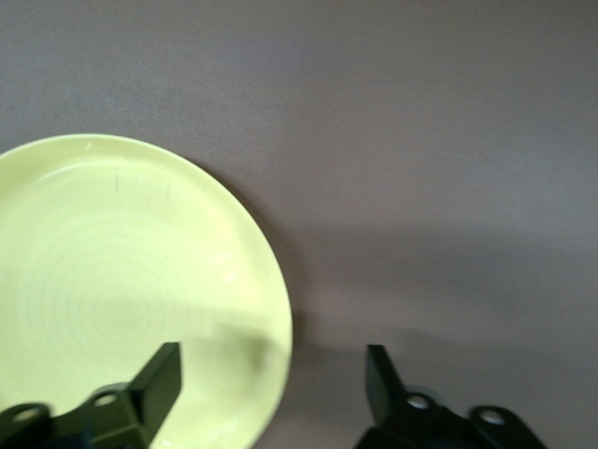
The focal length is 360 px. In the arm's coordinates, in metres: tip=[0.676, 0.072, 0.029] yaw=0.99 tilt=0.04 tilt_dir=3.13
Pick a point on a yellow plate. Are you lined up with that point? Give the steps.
Yellow plate: at (121, 290)
Where the gripper would land: (280, 342)
Gap right in the picture ~ -0.082 m
Gap up in the picture ~ 0.025 m
Picture right, in the arm's axes = (cos(yaw), sin(yaw)) = (cos(0.99), sin(0.99)) = (0.549, 0.836)
Picture up, in the arm's axes = (-sin(yaw), cos(yaw)) = (-0.836, 0.549)
Move = gap right * picture right + gap up * picture up = -0.082 * (0.549, 0.836) + 0.025 * (-0.836, 0.549) = (-0.066, -0.055) m
New position = tip + move = (0.676, 0.072) + (-0.066, -0.055) = (0.610, 0.017) m
Length of the move = sqrt((-0.066)**2 + (-0.055)**2) = 0.086 m
Lined up (within 0.02 m)? 0.086 >= 0.02, so no
